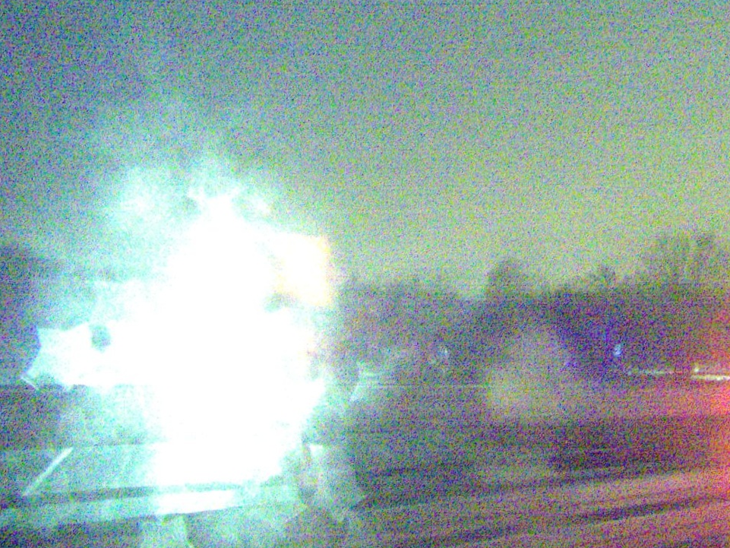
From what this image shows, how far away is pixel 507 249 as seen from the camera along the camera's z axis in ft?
11.3

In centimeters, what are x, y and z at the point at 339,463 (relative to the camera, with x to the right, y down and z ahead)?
(-10, 76, 308)

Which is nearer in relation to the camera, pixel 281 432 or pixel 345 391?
pixel 281 432

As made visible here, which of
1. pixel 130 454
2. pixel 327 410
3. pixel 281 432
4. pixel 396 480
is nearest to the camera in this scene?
pixel 130 454

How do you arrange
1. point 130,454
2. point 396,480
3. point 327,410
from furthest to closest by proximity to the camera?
point 396,480, point 327,410, point 130,454

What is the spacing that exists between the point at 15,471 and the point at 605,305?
157 feet

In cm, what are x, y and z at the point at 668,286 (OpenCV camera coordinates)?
(1716, 67, 4220)

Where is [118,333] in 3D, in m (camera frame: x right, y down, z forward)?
(-21.29, 5.00, 64.96)

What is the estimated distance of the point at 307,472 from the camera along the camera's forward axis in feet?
9.88

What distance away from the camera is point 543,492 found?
3.62 m

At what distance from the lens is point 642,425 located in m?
4.17

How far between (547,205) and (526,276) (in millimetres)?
355

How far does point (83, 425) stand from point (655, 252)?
45482mm

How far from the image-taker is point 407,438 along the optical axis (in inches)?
129

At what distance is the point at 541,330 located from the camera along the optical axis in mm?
3470

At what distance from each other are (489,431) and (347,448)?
2.65ft

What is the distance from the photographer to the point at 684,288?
43.0m

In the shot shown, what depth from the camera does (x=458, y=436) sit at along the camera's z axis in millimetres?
3461

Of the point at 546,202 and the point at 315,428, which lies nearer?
the point at 315,428

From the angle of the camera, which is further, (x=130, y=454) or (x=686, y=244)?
(x=686, y=244)

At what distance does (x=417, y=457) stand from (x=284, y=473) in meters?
0.68

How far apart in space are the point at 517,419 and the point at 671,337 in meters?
44.5

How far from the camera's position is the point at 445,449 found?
3448 millimetres
